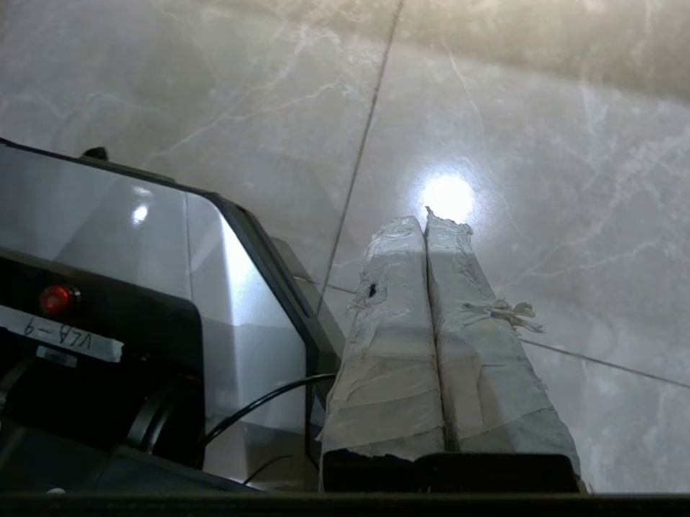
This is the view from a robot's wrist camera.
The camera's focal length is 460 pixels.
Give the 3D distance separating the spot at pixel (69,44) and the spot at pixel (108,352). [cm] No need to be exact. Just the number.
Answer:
52
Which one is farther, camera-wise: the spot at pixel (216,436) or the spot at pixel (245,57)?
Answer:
spot at pixel (245,57)
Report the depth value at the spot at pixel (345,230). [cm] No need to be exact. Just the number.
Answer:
62
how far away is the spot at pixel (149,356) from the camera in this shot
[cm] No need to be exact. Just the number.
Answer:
41
